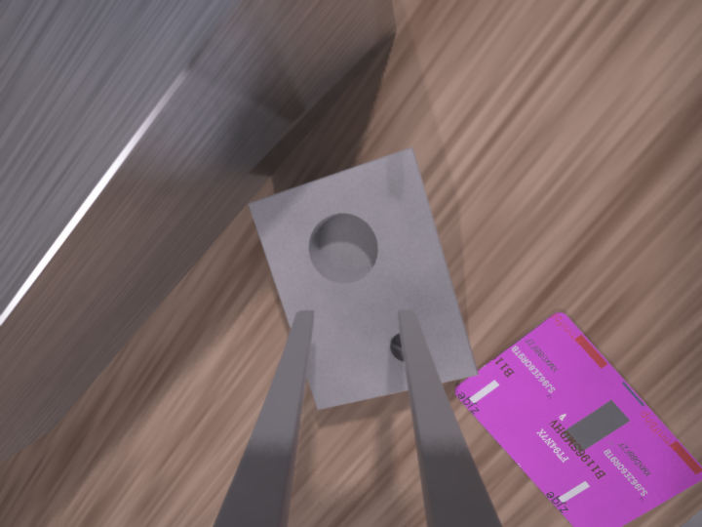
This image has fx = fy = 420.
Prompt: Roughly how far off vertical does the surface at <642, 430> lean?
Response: 90 degrees

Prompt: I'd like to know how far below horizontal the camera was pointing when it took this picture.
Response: 77 degrees

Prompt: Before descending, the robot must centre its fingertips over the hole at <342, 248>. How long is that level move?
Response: 19 millimeters

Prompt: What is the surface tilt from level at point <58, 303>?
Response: 90 degrees

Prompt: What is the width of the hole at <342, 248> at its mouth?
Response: 24 millimeters

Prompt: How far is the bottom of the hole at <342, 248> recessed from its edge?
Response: 15 millimeters

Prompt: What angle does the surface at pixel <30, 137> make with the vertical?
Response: 90 degrees

